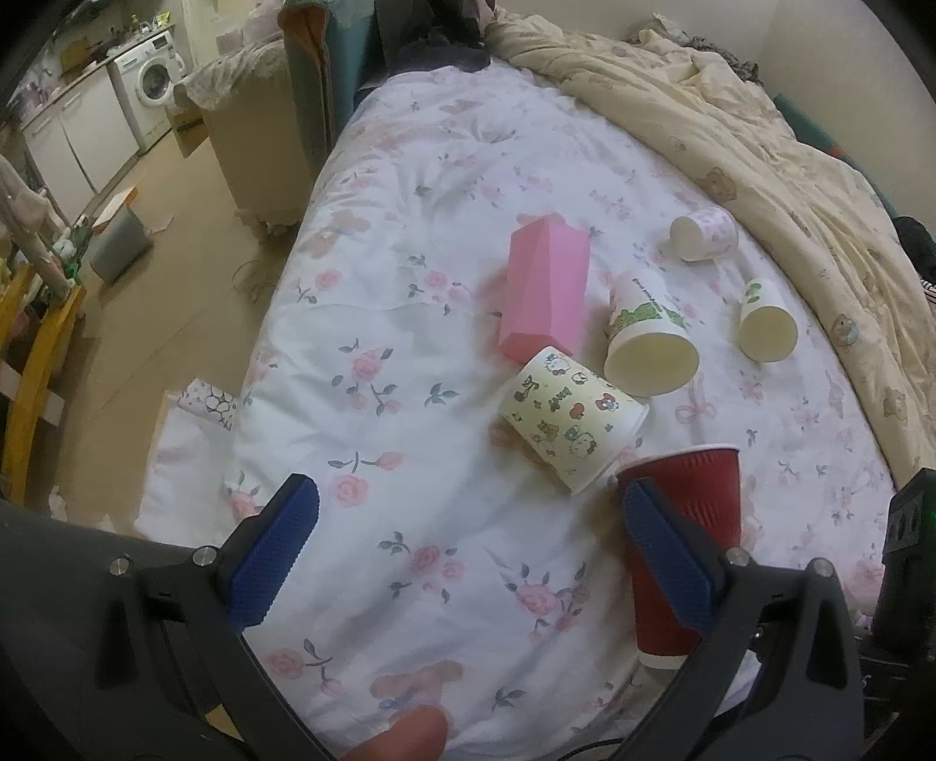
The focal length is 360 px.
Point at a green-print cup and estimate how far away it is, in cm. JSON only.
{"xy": [647, 336], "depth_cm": 21.3}
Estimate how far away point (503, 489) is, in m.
0.214
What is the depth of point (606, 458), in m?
0.173
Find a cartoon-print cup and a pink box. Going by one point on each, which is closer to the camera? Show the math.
Cartoon-print cup: pixel (571, 418), depth: about 18.5 cm
Pink box: pixel (544, 292), depth: about 23.0 cm
Depths: 18.5 < 23.0
Closer: cartoon-print cup
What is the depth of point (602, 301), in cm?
29.5
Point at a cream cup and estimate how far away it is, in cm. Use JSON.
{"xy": [764, 322], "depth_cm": 26.8}
